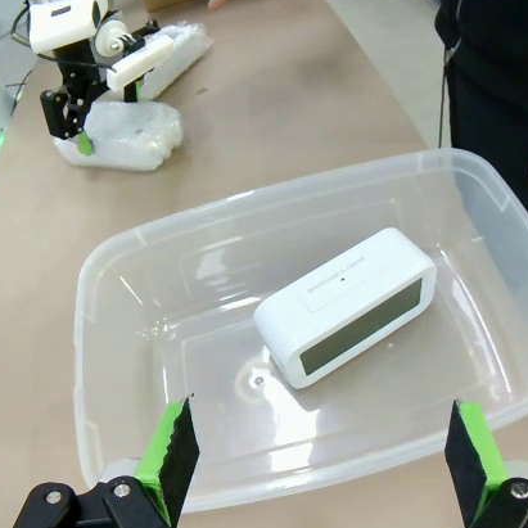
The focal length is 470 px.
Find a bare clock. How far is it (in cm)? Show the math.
Position in the image: (347, 303)
Edge pixels: (270, 352), (429, 257)
Span in the image = √((429 − 270)² + (352 − 257)²) = 185 px
Real span ≈ 13.4 cm
Depth = focal length × real span / span in the image = 470 × 13.4 / 185 = 34.0 cm
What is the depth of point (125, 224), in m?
0.491
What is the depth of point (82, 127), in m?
0.483
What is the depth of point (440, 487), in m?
0.308
